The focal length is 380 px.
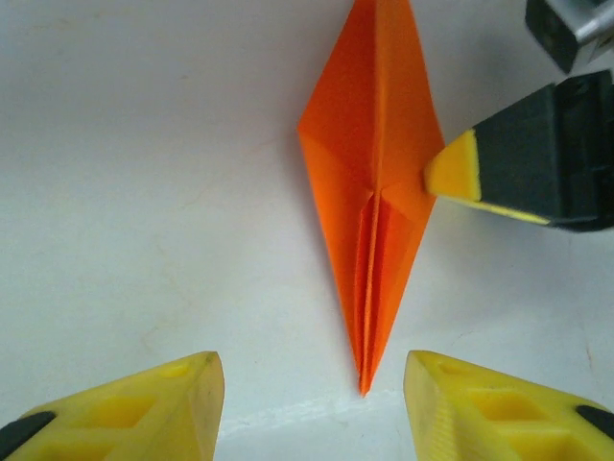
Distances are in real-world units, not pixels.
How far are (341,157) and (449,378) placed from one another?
0.13m

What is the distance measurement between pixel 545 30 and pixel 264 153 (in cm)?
16.0

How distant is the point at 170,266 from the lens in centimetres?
16.8

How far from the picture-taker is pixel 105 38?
163 mm

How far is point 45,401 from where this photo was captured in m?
0.15

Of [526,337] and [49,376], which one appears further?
[526,337]

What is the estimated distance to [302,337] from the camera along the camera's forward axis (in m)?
0.19

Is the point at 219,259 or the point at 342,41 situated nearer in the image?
the point at 219,259

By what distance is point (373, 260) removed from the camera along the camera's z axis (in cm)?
19.2

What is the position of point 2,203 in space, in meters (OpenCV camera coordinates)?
(-0.122, -0.011, 0.149)

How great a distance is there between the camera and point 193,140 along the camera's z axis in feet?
0.57

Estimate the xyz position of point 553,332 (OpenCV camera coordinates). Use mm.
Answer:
(156, 65, 237)

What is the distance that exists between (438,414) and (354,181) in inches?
5.27

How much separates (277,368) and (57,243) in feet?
0.36

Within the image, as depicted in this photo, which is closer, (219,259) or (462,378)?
(462,378)

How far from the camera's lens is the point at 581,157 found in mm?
158

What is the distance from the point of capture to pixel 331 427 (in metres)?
0.19

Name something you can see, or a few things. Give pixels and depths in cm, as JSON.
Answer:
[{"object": "plane", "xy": [369, 192], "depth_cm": 19.2}]
